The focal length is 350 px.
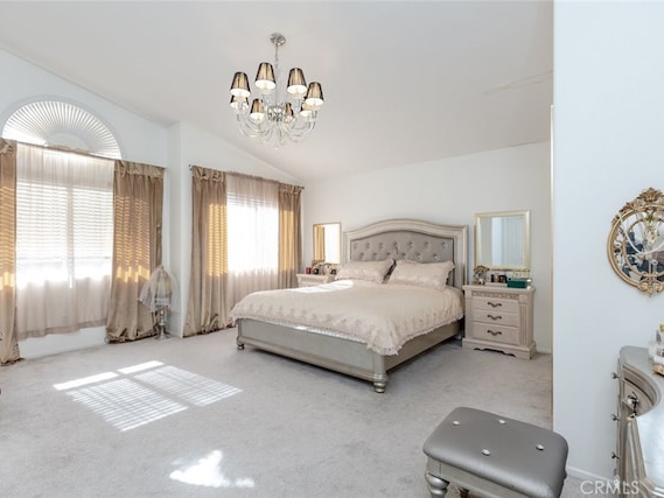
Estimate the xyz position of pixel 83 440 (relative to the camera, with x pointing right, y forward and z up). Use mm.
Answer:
(-1593, 2196, -1227)

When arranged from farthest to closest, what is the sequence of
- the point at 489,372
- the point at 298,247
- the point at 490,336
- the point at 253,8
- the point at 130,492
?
the point at 298,247, the point at 490,336, the point at 489,372, the point at 253,8, the point at 130,492

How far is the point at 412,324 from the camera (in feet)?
10.7

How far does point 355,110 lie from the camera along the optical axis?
3.96 metres

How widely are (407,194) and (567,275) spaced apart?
3.47 meters

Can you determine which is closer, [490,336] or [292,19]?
[292,19]

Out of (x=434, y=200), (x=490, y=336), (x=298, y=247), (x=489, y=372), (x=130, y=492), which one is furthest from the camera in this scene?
(x=298, y=247)

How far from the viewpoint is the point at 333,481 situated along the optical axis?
1852 millimetres

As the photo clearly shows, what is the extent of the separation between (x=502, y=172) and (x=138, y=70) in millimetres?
4388

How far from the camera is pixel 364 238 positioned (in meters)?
5.56

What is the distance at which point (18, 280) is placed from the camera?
3659mm

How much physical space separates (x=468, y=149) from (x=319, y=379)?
3404 millimetres

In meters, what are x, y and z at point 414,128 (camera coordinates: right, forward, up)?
(0.99, 4.23, 1.44)

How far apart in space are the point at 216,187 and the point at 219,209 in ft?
1.06

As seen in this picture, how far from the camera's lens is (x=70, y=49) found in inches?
137

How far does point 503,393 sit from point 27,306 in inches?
191

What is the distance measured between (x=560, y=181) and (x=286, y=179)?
4877 millimetres

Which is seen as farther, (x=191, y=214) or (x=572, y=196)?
(x=191, y=214)

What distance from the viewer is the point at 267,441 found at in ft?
7.26

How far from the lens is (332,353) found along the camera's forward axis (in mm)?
3265

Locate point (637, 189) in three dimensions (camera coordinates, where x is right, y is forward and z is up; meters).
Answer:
(1.51, 1.79, 0.29)

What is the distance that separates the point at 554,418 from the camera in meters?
1.97

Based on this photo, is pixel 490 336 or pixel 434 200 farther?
pixel 434 200
